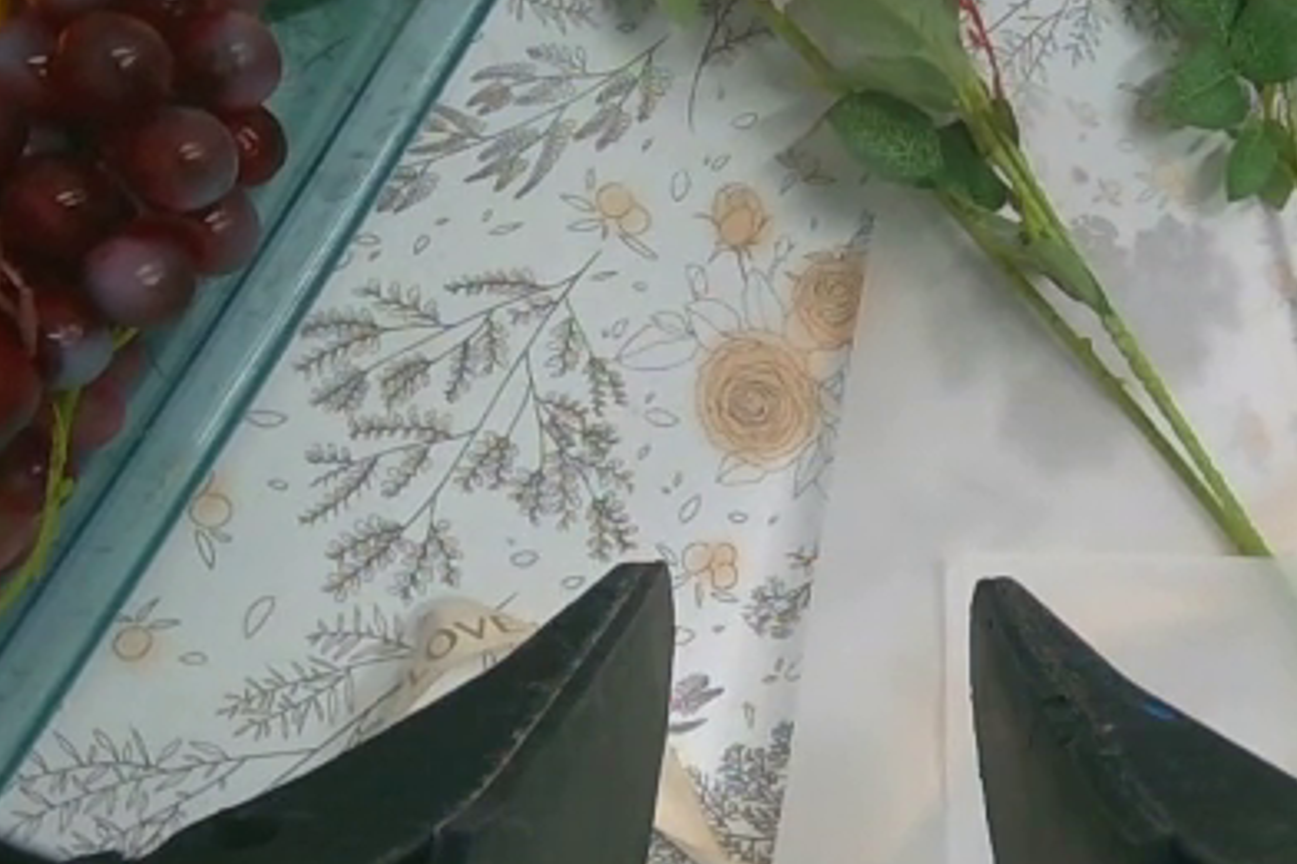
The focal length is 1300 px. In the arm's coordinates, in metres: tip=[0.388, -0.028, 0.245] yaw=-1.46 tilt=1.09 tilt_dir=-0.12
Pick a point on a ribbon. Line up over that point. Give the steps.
Ribbon: pixel (468, 637)
Going straight down, the gripper lands at: (495, 630)
Error right in the image ~ -0.008 m
Error up in the image ~ -0.002 m
Image right, in the arm's axes = (cos(yaw), sin(yaw)) = (cos(-1.46), sin(-1.46)) = (0.111, -0.994)
Image up, in the arm's axes = (-sin(yaw), cos(yaw)) = (0.994, 0.111)
Move = error right * image right + error up * image up = -0.008 * (0.111, -0.994) + (-0.002) * (0.994, 0.111) = (-0.003, 0.008) m
Target = tip + move = (0.388, -0.028) + (-0.003, 0.008) = (0.385, -0.020) m
Distance to move = sqrt((-0.003)**2 + 0.008**2) = 0.009 m
Lined up to begin with (within 0.02 m)? 0.009 < 0.02, so yes
